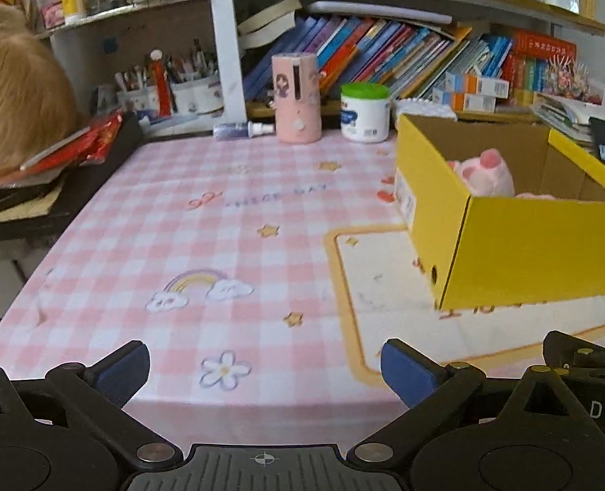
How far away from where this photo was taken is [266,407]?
0.26m

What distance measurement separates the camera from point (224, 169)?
593 mm

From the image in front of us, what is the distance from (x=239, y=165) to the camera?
0.60 meters

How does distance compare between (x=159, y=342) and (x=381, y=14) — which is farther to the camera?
(x=381, y=14)

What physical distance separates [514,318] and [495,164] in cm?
14.9

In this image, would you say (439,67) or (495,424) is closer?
(495,424)

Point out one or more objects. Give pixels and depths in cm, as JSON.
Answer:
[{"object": "cat", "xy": [16, 94], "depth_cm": 49.4}, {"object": "pink plush toy", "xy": [487, 174], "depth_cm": 33.0}, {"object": "yellow box", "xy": [529, 249], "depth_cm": 28.5}, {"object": "desk", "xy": [215, 229], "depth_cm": 44.5}]

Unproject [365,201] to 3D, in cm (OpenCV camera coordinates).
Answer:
(8.4, -5.8, 49.3)

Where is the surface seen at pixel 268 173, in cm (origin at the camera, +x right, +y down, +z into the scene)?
(-5.2, -11.1, 57.1)

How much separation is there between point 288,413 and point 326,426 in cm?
3.2

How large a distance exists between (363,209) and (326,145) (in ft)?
0.75

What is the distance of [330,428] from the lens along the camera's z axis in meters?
0.26

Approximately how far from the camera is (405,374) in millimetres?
119

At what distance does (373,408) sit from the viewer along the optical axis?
25.7 centimetres

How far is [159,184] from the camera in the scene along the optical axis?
560 millimetres

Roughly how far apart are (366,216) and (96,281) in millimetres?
331

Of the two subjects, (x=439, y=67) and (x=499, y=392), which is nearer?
(x=499, y=392)

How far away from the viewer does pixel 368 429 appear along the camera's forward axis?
0.26 metres
